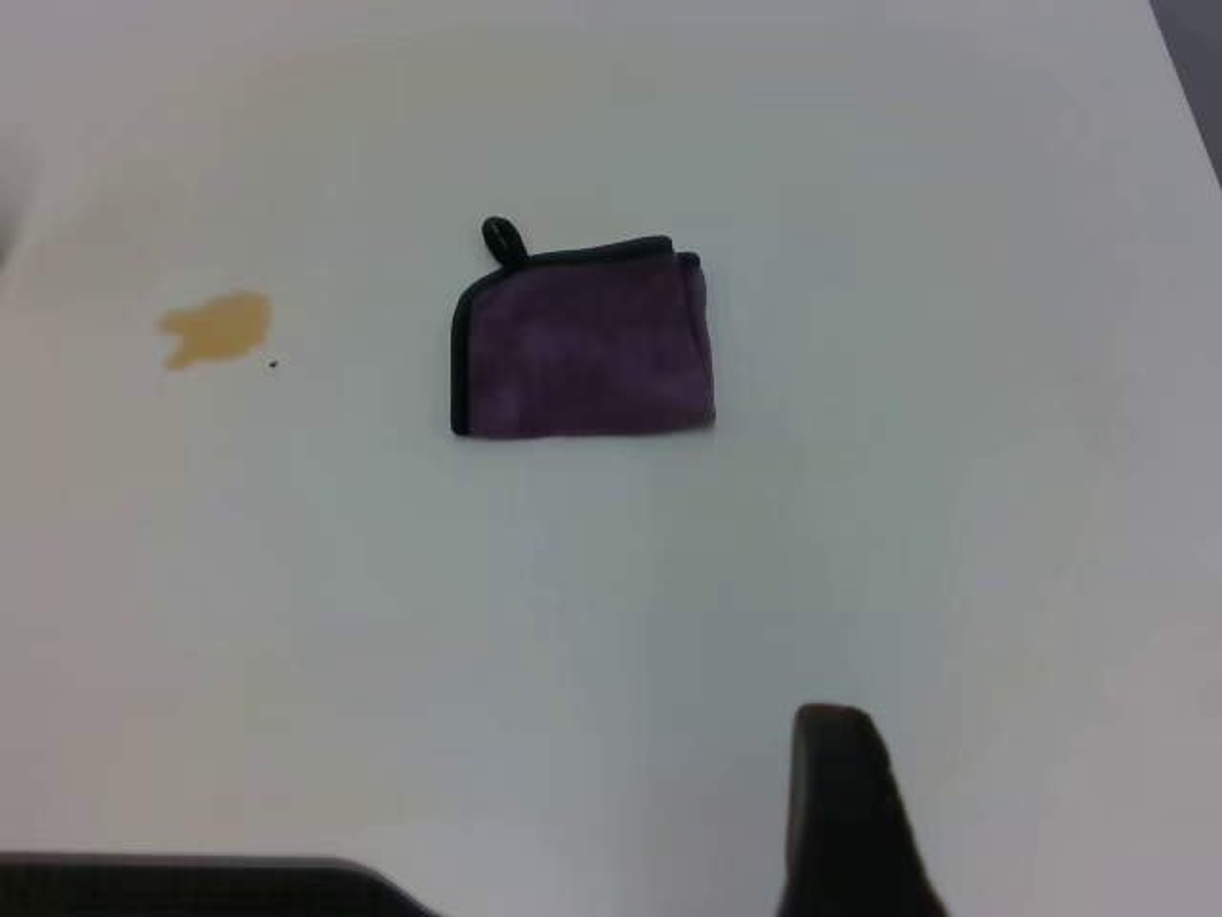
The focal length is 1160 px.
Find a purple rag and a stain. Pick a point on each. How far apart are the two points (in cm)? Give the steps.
Purple rag: pixel (583, 342), depth ≈ 57.6 cm
Stain: pixel (222, 329), depth ≈ 59.7 cm
Difference across the image ≈ 18.5 cm
Depth difference = 59.7 − 57.6 = 2.1 cm
Straight-line distance = √(difference across the image² + depth difference²) = √(18.5² + 2.1²) = 18.6 cm
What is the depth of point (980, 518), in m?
0.534
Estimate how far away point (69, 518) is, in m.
0.537
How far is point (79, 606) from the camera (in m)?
0.513
